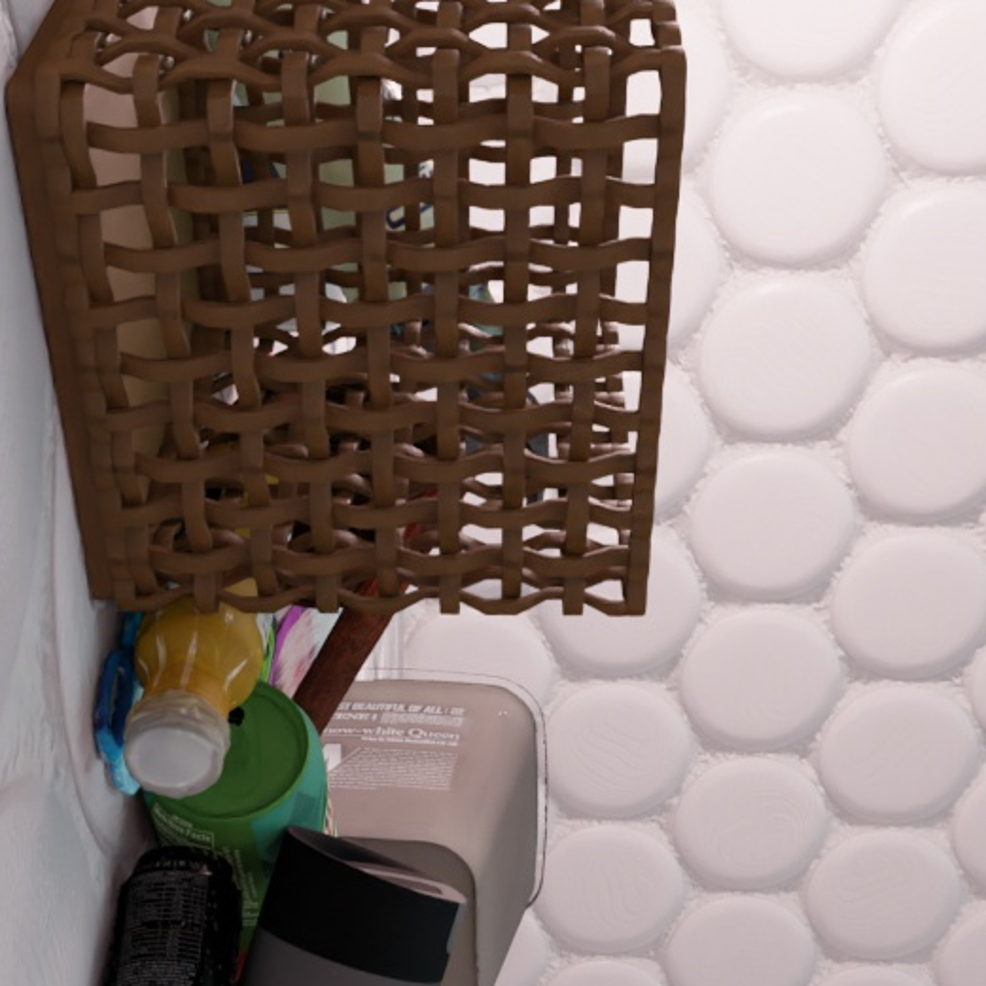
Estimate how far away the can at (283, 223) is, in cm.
104.6
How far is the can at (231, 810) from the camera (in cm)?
81.1
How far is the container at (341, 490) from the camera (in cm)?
100.0
